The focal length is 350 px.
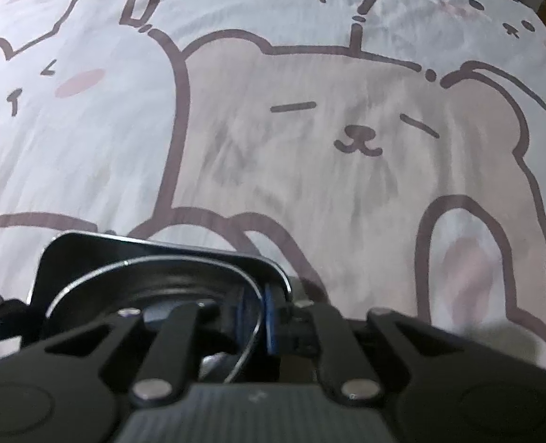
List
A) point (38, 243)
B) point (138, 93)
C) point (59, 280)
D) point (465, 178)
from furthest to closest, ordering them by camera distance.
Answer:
point (138, 93) > point (465, 178) > point (38, 243) > point (59, 280)

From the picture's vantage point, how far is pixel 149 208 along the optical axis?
0.729 feet

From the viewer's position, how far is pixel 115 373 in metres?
0.06

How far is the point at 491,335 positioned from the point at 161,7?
0.41 m

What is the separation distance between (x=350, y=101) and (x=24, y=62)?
13.45 inches

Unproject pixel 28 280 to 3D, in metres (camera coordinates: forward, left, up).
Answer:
(0.200, 0.170, -0.044)

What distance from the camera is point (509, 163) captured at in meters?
0.24

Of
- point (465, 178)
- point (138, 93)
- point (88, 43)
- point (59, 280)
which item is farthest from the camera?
point (88, 43)

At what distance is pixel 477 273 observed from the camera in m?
0.21

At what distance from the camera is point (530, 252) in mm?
212

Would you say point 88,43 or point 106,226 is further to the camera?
point 88,43

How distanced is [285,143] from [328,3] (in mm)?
189

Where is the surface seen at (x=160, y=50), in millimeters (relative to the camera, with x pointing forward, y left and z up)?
(281, 101, 155)

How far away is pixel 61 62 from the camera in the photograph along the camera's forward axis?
0.917 ft

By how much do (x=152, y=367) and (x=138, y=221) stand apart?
17.1 centimetres

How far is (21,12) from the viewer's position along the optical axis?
1.074 feet

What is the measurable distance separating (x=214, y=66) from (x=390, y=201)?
17.8 cm

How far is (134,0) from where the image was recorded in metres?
0.32

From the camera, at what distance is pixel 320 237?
0.22 metres

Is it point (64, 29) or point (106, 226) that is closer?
point (106, 226)

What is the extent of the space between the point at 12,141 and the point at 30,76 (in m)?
0.08

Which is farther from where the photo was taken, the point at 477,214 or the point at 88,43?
the point at 88,43

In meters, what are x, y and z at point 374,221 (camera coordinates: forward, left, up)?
(0.221, -0.066, -0.001)
